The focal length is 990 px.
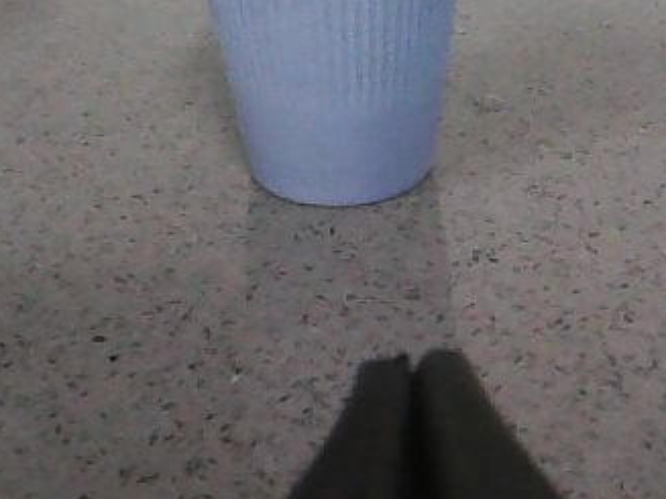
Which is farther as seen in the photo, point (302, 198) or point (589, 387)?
point (302, 198)

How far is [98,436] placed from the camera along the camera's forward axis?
0.703 ft

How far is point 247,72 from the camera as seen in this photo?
0.868 feet

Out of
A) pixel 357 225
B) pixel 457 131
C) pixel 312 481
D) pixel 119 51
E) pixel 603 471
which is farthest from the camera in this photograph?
pixel 119 51

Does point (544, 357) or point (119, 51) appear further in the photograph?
point (119, 51)

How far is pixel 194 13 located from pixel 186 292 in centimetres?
20.6

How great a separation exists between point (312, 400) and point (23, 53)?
0.769ft

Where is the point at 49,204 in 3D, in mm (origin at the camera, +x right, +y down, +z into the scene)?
(-80, -13, 294)

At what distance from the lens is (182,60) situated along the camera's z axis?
0.38 m

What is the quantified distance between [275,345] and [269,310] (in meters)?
0.01

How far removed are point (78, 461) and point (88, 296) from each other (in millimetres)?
56

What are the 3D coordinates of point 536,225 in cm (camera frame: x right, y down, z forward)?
(5.6, -0.7, 27.2)

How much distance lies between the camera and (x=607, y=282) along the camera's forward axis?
0.25 meters

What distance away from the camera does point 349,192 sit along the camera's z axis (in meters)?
0.28

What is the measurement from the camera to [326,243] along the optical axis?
0.27m

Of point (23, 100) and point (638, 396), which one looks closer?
point (638, 396)

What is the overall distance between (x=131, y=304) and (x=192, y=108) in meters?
0.11

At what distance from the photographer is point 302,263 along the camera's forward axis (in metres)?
0.26

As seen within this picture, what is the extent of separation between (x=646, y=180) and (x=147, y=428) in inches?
6.32

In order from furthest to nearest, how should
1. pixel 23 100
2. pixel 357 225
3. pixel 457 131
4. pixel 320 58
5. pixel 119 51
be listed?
pixel 119 51
pixel 23 100
pixel 457 131
pixel 357 225
pixel 320 58

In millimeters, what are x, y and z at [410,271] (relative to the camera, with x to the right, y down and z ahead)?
(20, 6, 256)

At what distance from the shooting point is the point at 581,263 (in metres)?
0.26

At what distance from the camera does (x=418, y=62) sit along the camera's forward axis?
0.26 meters
